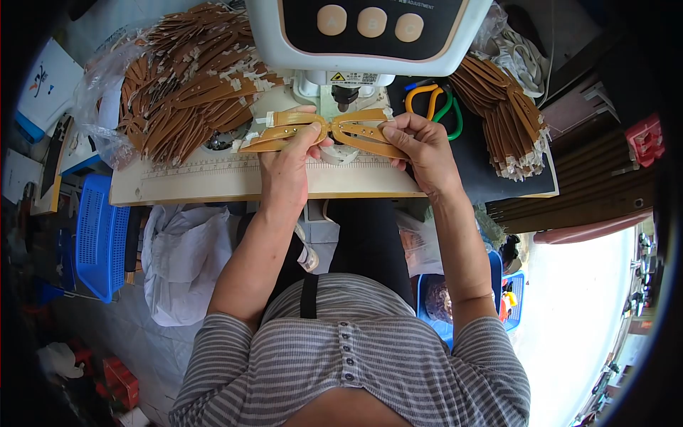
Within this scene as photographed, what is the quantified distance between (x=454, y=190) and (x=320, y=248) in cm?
84.1

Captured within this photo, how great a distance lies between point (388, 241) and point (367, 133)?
30.2 centimetres

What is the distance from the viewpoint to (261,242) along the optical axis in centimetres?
23.9

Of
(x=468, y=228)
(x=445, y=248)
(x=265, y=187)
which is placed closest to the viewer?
(x=265, y=187)

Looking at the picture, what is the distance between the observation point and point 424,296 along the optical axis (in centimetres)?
90.5

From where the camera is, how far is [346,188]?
0.29m

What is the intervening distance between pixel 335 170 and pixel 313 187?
0.04m

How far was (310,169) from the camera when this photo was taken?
11.47 inches

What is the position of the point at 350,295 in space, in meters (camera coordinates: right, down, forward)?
(0.023, 0.143, 0.343)

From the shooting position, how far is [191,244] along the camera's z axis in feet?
1.33

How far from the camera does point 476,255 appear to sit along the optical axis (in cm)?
25.7

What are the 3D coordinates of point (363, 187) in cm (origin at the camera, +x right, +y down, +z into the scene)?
(3.5, -2.9, 29.4)

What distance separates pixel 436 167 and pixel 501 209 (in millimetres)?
935

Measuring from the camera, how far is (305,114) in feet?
0.78

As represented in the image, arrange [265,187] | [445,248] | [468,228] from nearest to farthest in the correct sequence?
[265,187] < [468,228] < [445,248]

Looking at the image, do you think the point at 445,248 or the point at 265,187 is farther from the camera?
the point at 445,248

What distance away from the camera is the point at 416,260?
2.749 ft

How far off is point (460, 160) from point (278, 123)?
27.9cm

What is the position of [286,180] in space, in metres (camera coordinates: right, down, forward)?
(-0.052, -0.030, 0.219)

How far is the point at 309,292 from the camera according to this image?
351 millimetres

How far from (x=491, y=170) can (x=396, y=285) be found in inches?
12.27

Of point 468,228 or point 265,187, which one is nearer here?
point 265,187
